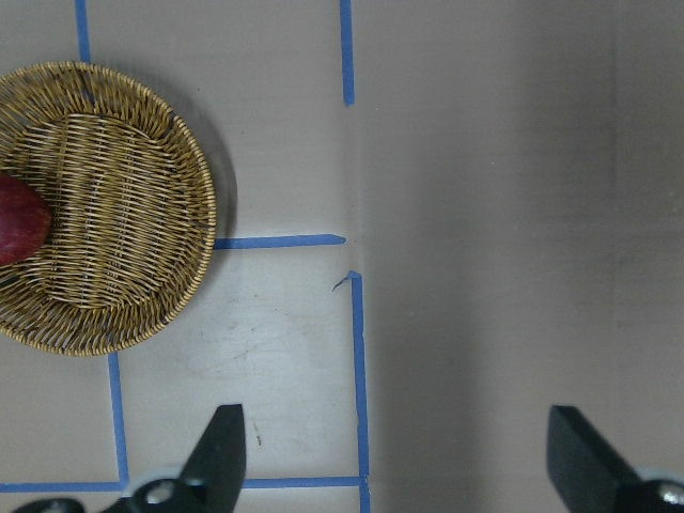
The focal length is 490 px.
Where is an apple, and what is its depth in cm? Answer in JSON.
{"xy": [25, 213], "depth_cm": 40.2}
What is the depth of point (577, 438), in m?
0.13
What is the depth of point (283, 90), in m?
0.44
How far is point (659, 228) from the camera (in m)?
0.45
